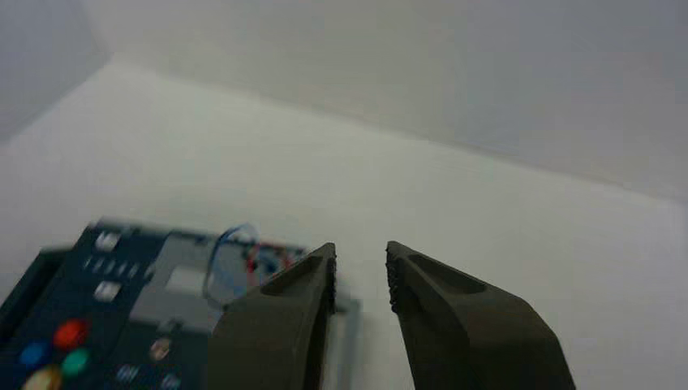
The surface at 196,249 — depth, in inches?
16.2 inches
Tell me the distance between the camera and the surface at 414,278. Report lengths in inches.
4.0 inches
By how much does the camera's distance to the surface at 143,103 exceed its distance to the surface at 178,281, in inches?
11.7 inches
